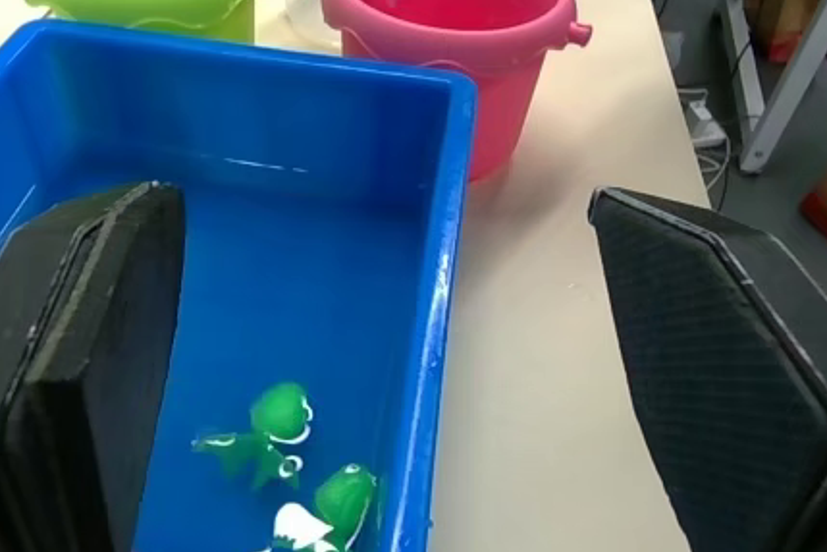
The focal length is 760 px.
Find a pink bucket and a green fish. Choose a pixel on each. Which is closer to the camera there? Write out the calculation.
Pink bucket: pixel (494, 6), depth ~ 37.5 cm
Green fish: pixel (280, 412), depth ~ 25.2 cm
Depths: 25.2 < 37.5
Closer to the camera: green fish
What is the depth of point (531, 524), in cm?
24.3
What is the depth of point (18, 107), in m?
0.322
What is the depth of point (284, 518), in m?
0.234
